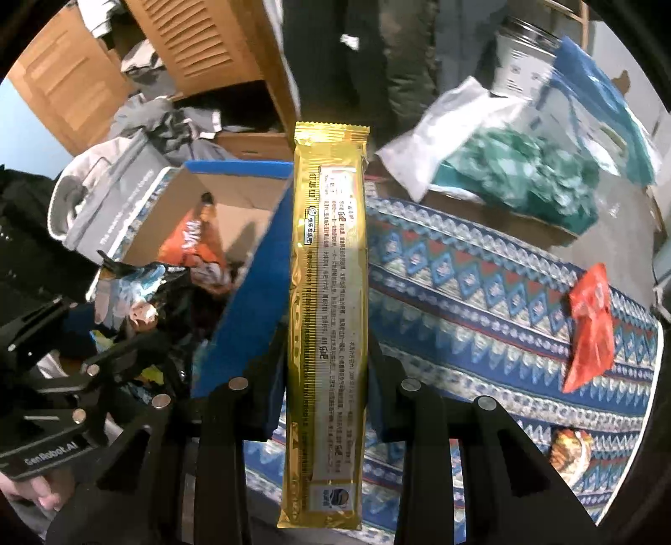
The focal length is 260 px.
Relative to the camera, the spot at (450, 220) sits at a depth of 293 mm.
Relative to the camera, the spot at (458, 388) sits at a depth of 239 mm.
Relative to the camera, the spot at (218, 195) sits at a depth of 405 mm.
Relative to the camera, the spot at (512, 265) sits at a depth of 260 mm.
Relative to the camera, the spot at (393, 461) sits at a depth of 217 mm.
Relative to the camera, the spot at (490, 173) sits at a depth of 306 mm.
